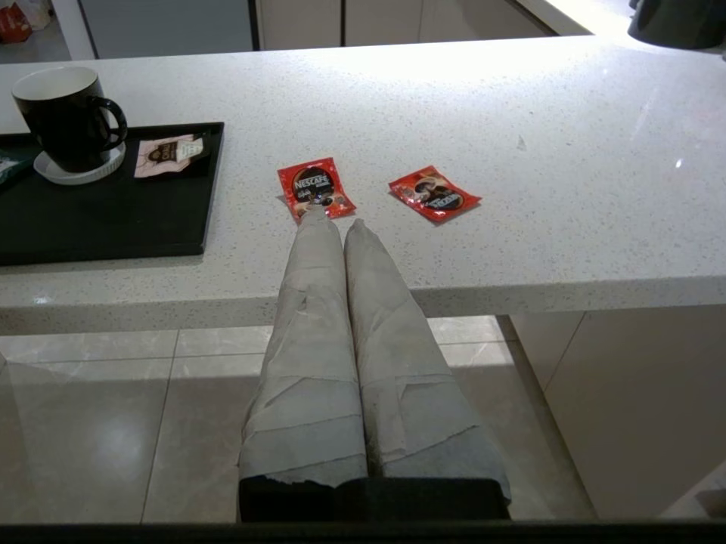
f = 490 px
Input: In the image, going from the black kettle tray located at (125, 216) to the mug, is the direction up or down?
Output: Up
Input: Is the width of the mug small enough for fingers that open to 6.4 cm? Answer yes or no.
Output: No
